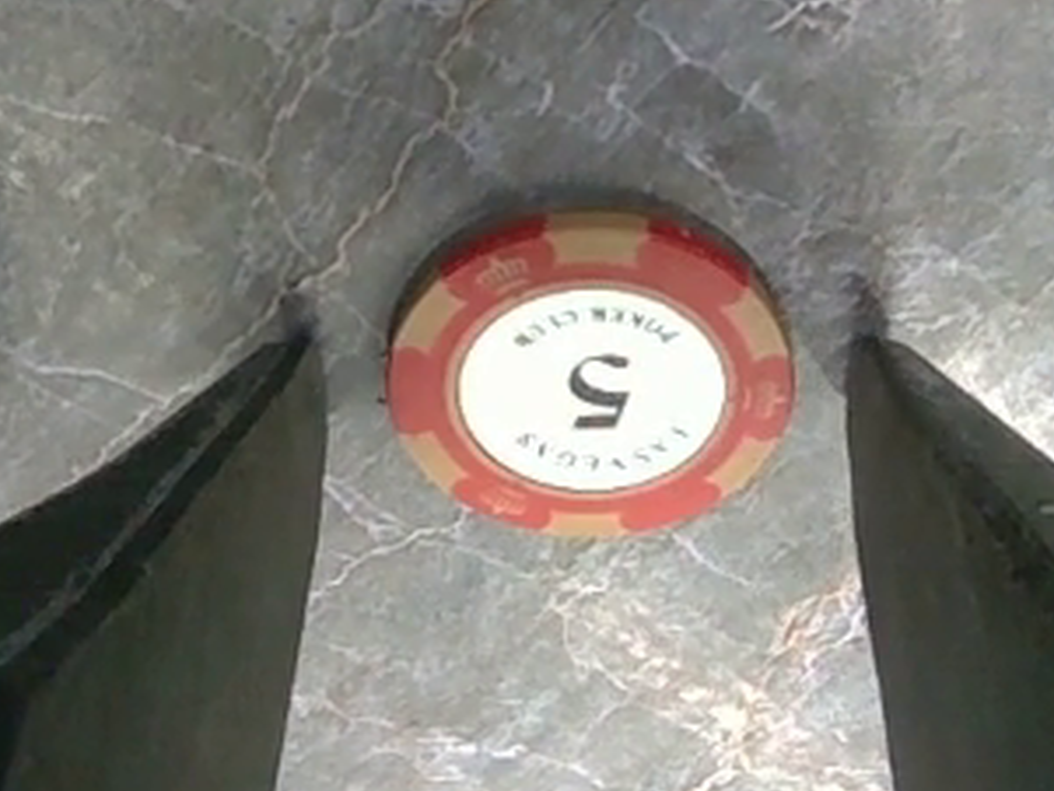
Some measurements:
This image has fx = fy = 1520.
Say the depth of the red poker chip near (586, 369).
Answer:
14.8cm or so.
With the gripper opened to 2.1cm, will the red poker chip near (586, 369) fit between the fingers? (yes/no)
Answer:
no
